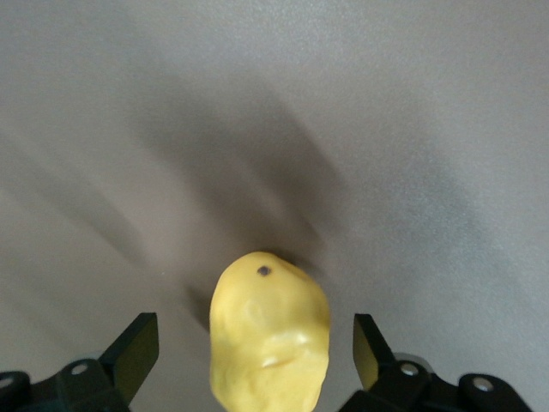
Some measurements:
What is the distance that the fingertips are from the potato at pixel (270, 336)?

Roughly 1.9 in.

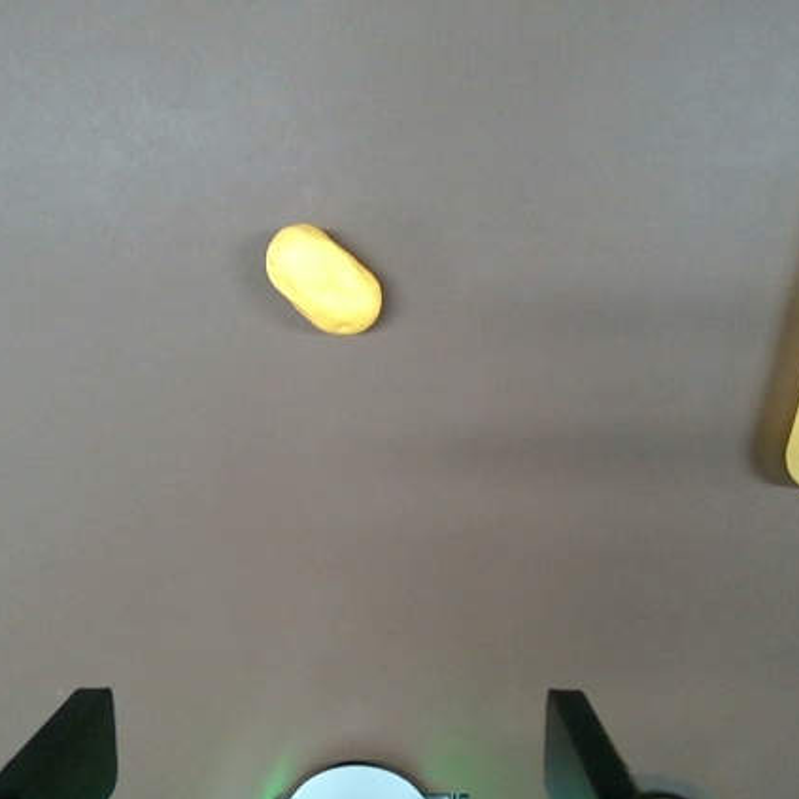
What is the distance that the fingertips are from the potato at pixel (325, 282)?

Roughly 15.1 in.

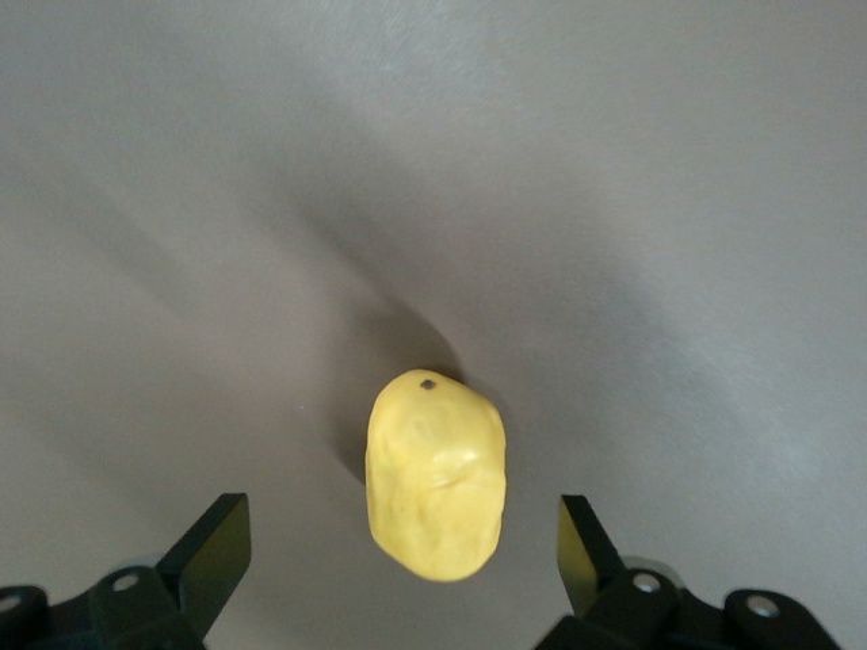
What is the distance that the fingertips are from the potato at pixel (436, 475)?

Roughly 0.8 in.

